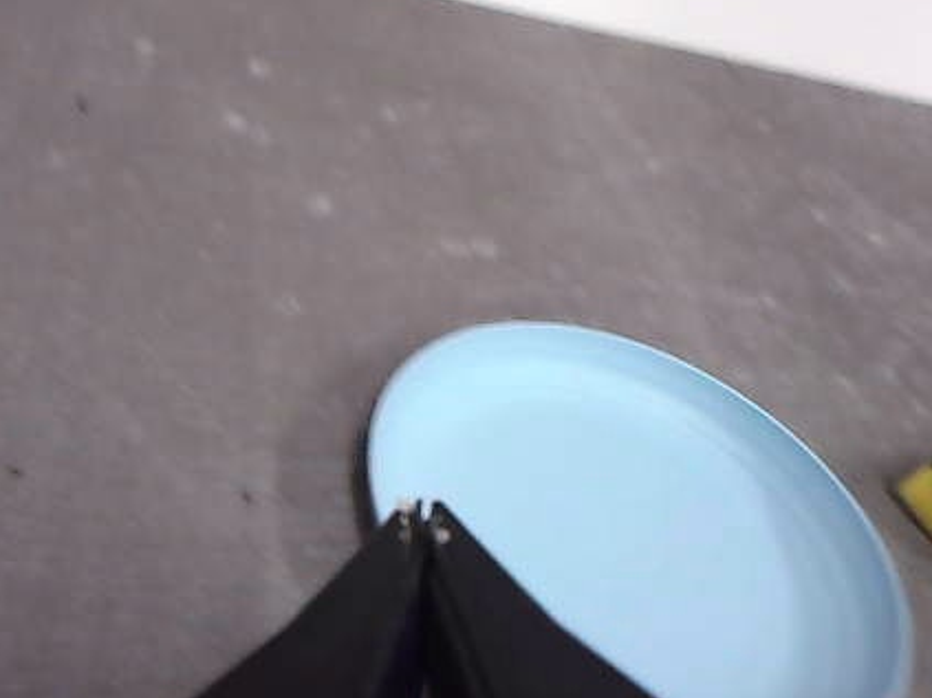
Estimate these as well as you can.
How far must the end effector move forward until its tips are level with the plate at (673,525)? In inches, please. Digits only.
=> 8.7
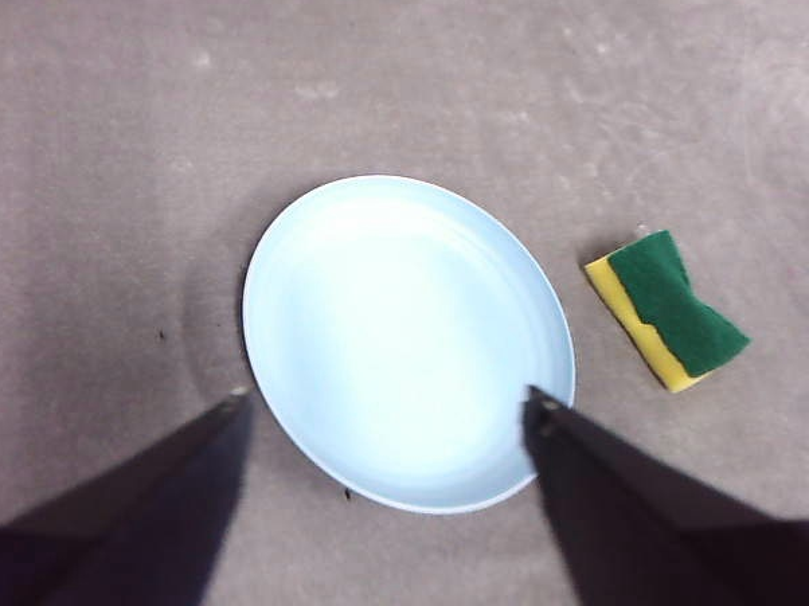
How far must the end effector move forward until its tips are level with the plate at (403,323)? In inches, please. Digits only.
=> 8.7
